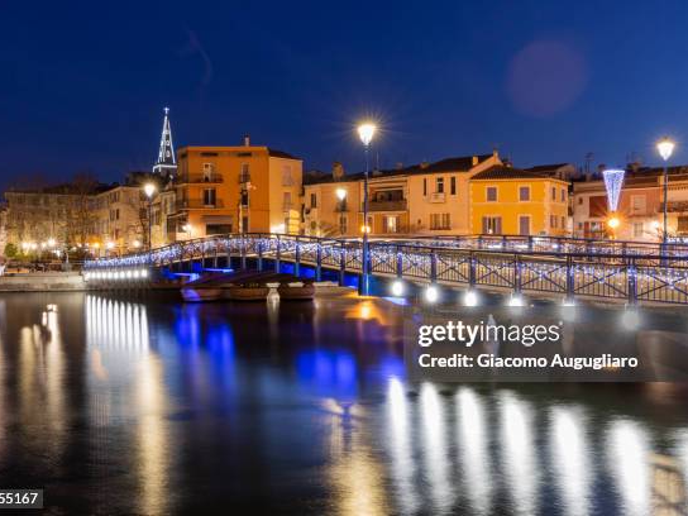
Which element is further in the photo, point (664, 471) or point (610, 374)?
point (610, 374)

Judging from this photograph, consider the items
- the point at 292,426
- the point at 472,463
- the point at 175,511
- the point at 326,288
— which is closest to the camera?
the point at 175,511

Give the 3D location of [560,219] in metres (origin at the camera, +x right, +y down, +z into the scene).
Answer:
(19.85, -3.53, 76.50)

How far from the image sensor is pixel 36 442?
13845 mm

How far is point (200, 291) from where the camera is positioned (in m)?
56.7

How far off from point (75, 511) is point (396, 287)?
66.2ft

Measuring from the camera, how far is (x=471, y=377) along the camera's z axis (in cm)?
2037

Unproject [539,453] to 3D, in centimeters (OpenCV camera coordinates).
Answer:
(300, 300, 1281)

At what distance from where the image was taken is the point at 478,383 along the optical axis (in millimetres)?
19461

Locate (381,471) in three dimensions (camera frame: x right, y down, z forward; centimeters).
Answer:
(53, 303, 1186)

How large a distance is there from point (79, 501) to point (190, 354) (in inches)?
636

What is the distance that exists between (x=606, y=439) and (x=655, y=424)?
65.5 inches

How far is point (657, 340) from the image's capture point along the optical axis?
26.3 meters

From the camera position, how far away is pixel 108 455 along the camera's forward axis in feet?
42.1

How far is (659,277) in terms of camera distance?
22.1 meters

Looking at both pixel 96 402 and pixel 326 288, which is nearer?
pixel 96 402

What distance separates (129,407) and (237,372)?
569 centimetres

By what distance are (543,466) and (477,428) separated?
269 centimetres

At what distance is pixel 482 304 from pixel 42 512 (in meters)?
17.8

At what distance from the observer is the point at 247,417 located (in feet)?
52.6

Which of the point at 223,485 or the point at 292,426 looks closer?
the point at 223,485

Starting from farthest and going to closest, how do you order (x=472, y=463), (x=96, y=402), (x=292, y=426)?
(x=96, y=402), (x=292, y=426), (x=472, y=463)

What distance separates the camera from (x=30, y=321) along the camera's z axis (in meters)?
40.3
